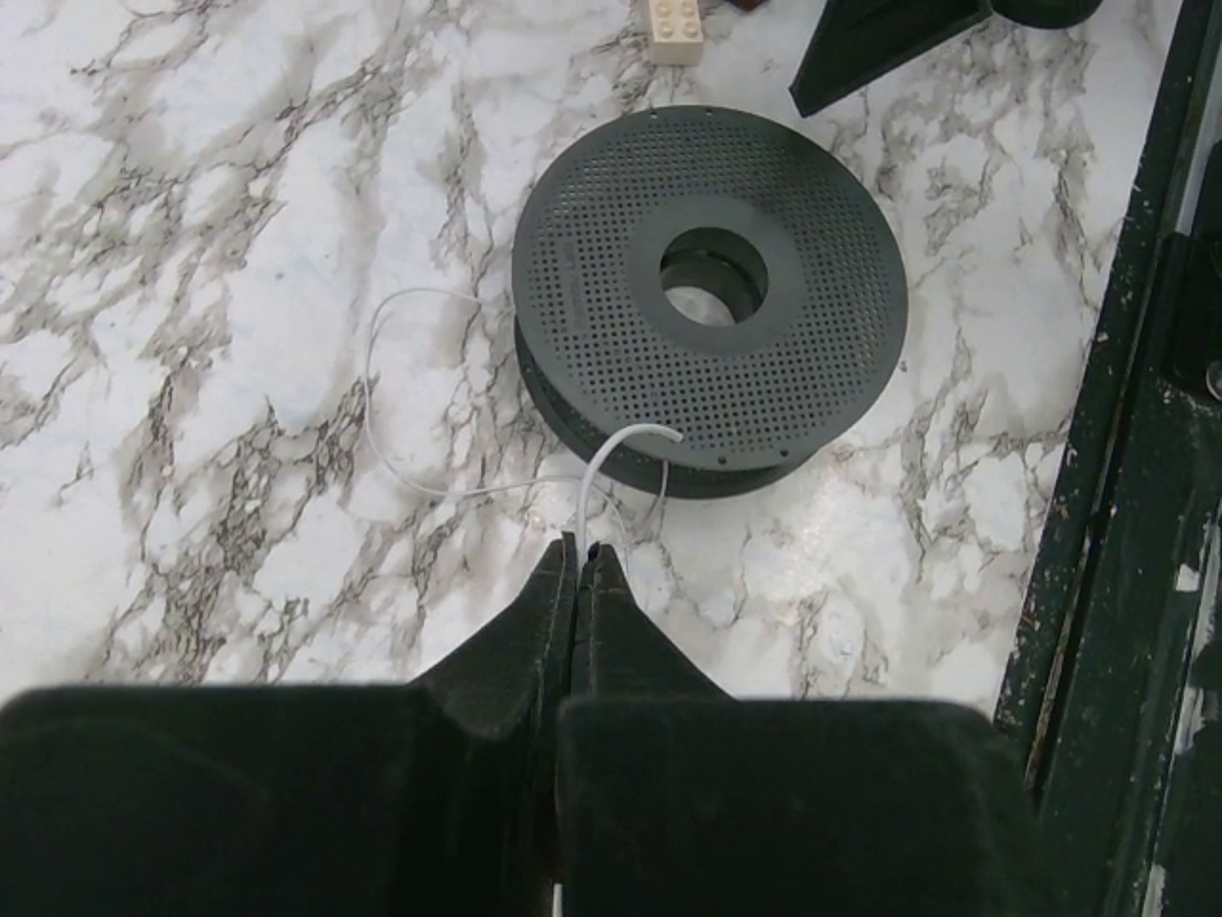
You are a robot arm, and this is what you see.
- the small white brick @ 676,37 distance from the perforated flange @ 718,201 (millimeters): 158
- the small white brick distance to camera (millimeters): 463
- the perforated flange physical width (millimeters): 194
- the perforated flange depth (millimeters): 379
